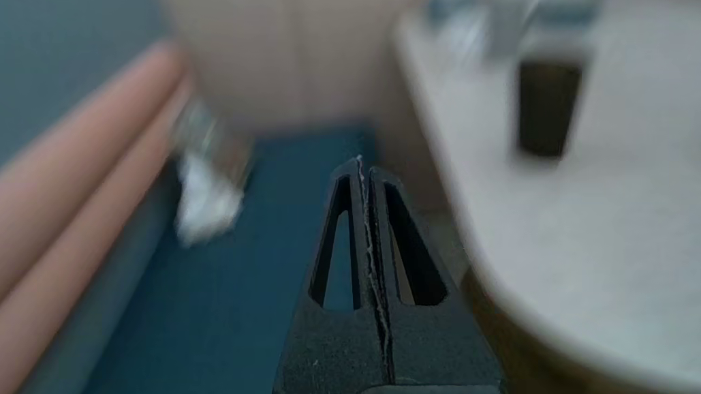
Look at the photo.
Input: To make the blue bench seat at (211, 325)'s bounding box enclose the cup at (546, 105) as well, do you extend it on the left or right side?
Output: right
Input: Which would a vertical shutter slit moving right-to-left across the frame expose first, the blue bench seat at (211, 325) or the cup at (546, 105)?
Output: the cup
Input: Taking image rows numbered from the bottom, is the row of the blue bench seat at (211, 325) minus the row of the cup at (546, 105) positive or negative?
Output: negative
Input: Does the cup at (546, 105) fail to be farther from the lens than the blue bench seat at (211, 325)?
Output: yes
